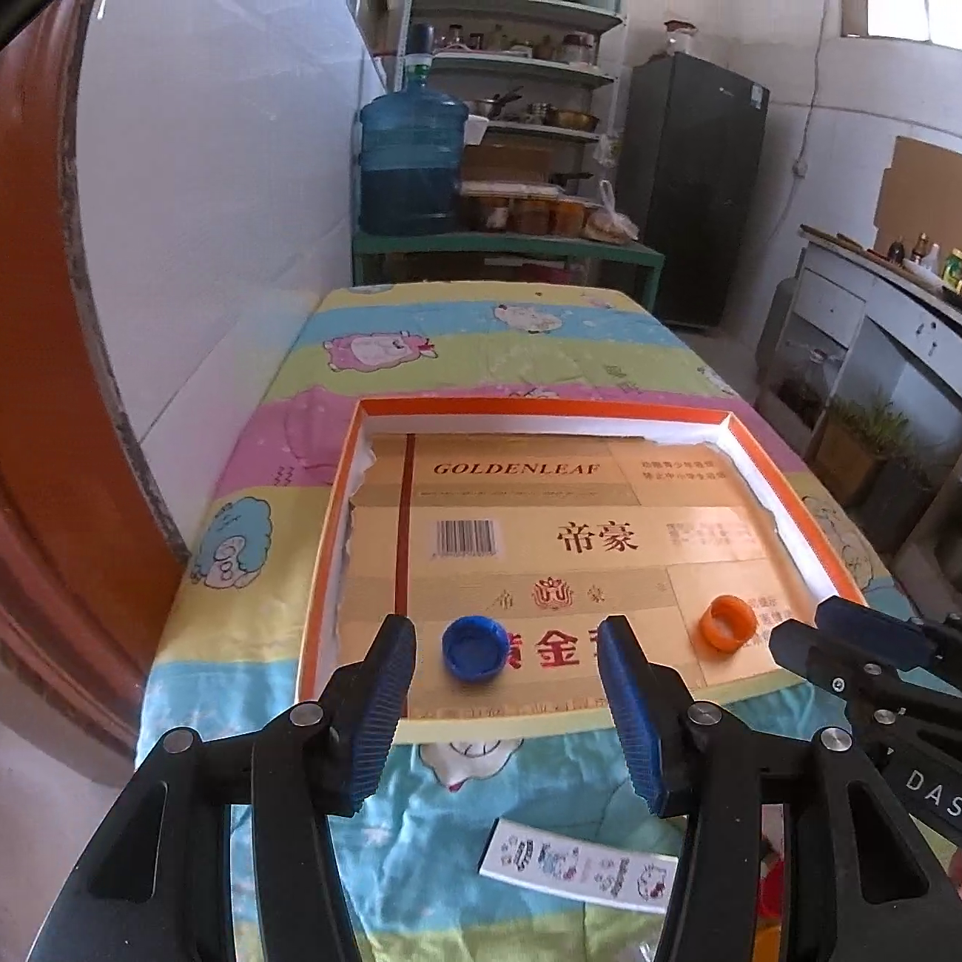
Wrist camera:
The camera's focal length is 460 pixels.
Operator: As the camera sees it, on which side, right or left, is the orange cap at column 730, row 622 free to be touched without a sideways swipe also catching the round blue plastic bottle cap at column 474, row 642?
Robot: right
Operator: Suppose the image were accidentally flipped horizontally. Would the orange cap at column 730, row 622 then show up to the right or left of the round blue plastic bottle cap at column 474, row 642?
Robot: left
